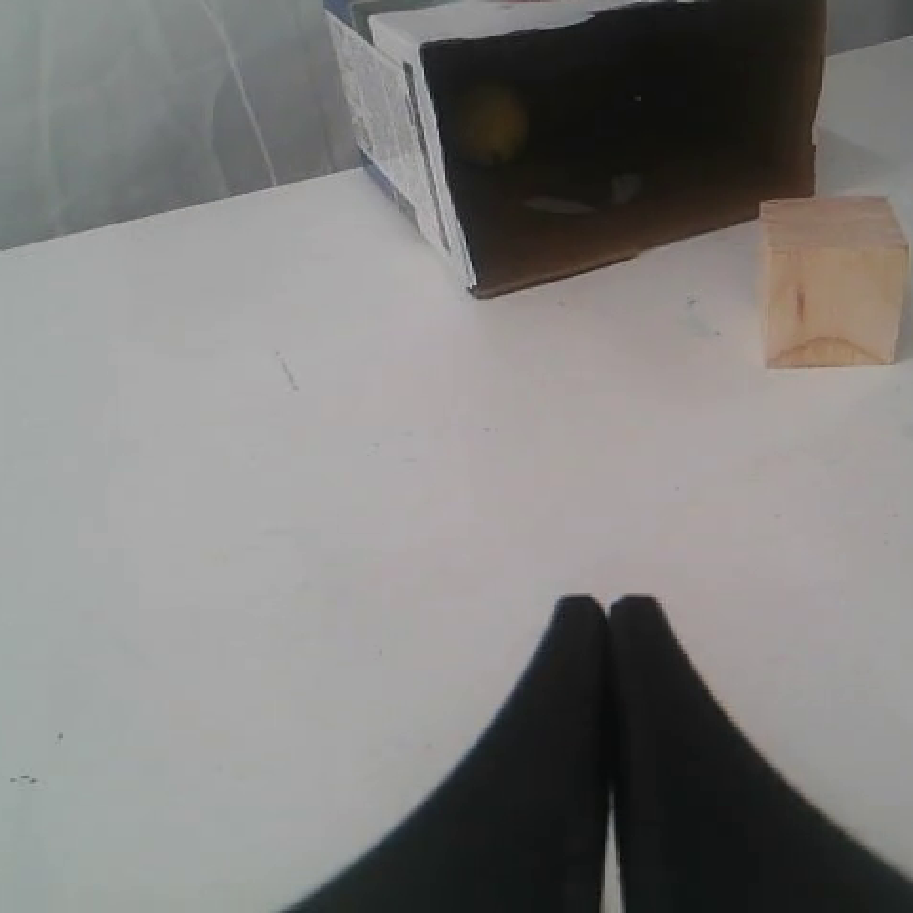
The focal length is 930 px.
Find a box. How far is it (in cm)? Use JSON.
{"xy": [660, 115], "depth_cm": 53.2}
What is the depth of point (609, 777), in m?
0.093
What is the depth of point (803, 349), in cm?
44.0
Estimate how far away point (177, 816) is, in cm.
27.2
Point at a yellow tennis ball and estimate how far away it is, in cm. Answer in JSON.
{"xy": [491, 115], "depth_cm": 47.3}
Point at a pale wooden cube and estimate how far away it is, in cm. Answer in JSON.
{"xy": [837, 248], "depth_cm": 41.2}
